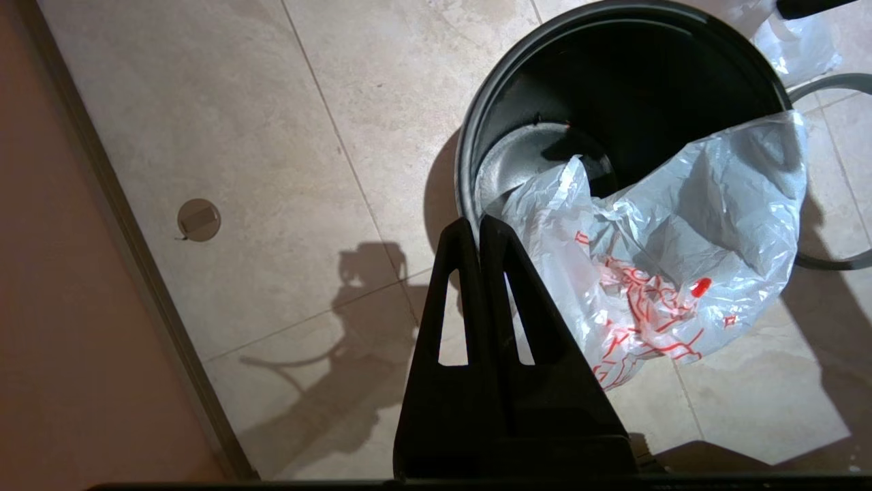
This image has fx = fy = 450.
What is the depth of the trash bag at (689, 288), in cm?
37.9
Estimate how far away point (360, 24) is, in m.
0.57
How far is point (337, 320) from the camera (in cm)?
61.9
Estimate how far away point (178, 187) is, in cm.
59.3
